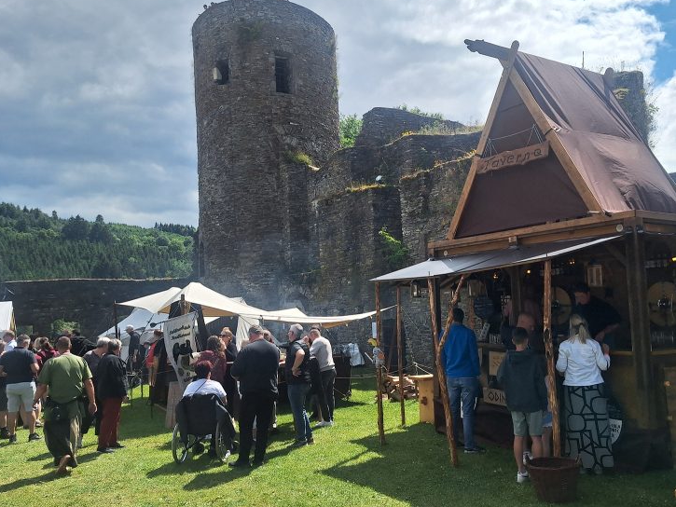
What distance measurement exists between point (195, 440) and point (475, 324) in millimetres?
4436

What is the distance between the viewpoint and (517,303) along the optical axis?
810cm

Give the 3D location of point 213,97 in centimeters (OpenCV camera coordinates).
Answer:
(-444, -559, 2231)

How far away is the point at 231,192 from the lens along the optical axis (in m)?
21.9

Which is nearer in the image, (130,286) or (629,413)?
(629,413)

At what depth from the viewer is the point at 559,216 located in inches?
276

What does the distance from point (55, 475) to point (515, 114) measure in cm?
707

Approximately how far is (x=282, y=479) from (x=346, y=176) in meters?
13.5

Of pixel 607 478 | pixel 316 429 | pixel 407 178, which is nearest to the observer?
pixel 607 478

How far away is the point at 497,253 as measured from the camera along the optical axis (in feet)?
24.0

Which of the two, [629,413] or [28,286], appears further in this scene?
[28,286]

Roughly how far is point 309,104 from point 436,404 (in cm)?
1620

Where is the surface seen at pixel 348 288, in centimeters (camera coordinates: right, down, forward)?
(30, 97, 1723)

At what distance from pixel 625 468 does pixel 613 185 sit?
312cm

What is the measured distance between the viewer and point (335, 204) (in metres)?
18.0

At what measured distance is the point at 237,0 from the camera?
2214 cm

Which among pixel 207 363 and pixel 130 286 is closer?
pixel 207 363

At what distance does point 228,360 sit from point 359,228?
7.44m

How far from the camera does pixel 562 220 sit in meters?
6.92

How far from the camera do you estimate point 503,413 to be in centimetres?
750

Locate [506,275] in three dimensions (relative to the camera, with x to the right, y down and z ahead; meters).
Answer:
(2.46, 0.32, 8.85)

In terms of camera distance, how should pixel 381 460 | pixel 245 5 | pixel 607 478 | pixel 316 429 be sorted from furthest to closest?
pixel 245 5, pixel 316 429, pixel 381 460, pixel 607 478

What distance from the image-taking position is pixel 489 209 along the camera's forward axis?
8.14 metres
